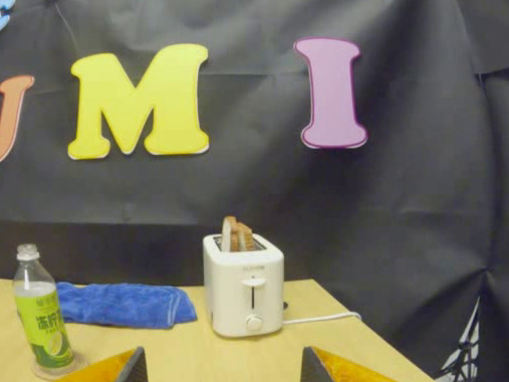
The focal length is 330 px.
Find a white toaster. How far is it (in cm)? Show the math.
Pixel: (240, 273)
Endpoints: (205, 285), (282, 285)
Size in the image = 282 - 205 = 77 px
Physical size: about 13.6 cm
Depth = focal length * physical size / size in the image = 330 * 13.6 / 77 = 58.3 cm
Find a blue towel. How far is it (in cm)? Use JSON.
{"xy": [129, 306], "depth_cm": 68.3}
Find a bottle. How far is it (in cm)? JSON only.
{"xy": [34, 283], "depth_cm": 39.1}
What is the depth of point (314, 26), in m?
0.694
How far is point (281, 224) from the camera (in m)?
0.820
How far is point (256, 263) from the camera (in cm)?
55.5
